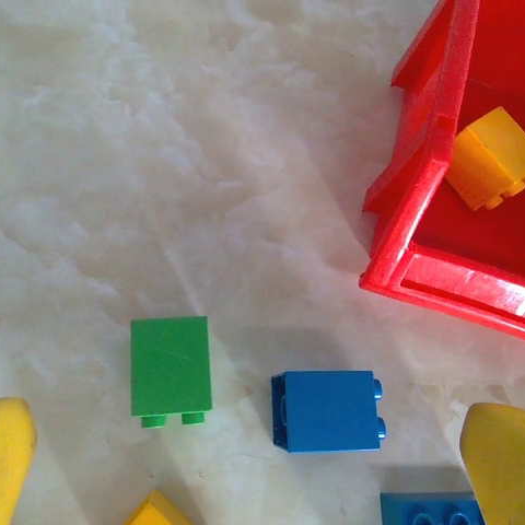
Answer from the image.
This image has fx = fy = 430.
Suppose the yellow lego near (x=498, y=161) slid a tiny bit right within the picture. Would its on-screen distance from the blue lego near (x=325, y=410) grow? yes
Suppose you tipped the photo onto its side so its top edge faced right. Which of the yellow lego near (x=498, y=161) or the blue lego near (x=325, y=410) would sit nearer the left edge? the blue lego
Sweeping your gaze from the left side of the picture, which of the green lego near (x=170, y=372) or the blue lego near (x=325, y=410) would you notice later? the blue lego
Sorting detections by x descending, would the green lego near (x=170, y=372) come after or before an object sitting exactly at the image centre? after
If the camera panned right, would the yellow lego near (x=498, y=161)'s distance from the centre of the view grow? no
